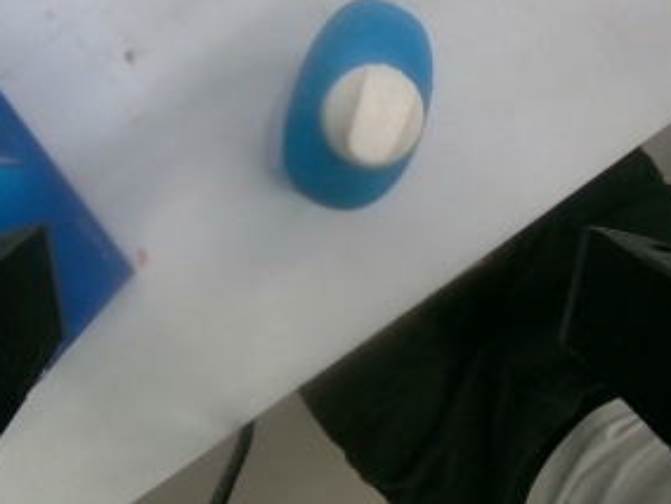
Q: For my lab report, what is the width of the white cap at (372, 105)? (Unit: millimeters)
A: roughly 32 mm
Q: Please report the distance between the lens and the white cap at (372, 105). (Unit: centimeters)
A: 16 cm from the camera.
